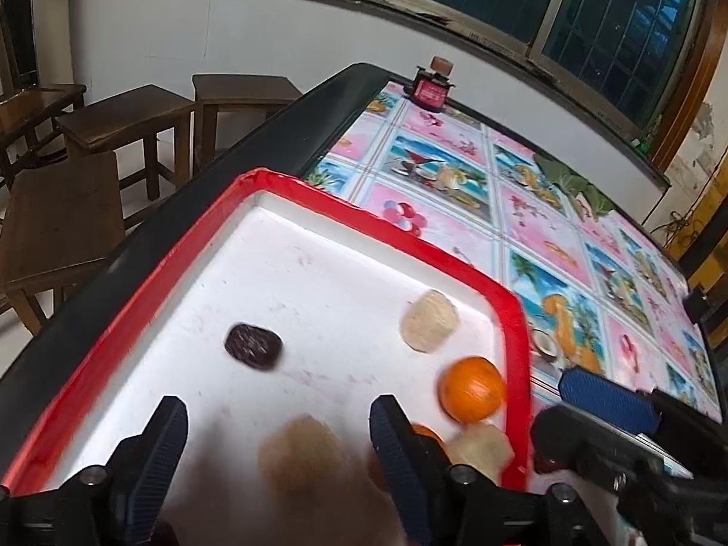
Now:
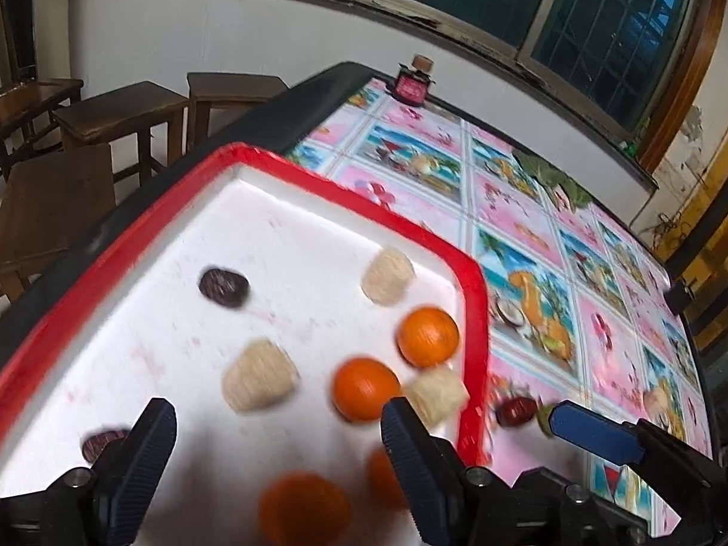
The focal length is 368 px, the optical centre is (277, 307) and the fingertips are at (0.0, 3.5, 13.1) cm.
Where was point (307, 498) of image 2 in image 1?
out of view
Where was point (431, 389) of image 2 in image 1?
[474, 448]
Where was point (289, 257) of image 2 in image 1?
[321, 301]
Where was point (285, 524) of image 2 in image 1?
out of view
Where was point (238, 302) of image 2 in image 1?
[270, 364]
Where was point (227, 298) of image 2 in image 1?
[258, 360]
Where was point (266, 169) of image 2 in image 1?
[291, 197]
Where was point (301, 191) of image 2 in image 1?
[331, 221]
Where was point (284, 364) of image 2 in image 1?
[326, 440]
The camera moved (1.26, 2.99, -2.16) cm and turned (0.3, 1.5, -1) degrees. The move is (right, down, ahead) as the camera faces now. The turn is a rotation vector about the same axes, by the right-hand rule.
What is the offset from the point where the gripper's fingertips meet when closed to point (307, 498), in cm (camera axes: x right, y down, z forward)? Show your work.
Same point in image 1: out of view, so can't triangulate
Estimated depth ≈ 12.1 cm
Right of the camera ≈ 1.1 cm
Down from the camera ≈ 7.0 cm
Offset = (right, down, depth) - fingertips = (1.1, 7.0, 12.1) - (0.0, 3.5, 13.1) = (1.1, 3.5, -1.0) cm
Between the fingers? no
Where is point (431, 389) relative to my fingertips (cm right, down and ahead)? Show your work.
Same point in image 1: (474, 448)
Lens distortion: too large to triangulate
Estimated depth ≈ 16.4 cm
Right of the camera ≈ 7.4 cm
Down from the camera ≈ 4.0 cm
Offset = (right, down, depth) - fingertips = (7.4, 4.0, 16.4) - (0.0, 3.5, 13.1) = (7.4, 0.5, 3.3) cm
Between the fingers? no
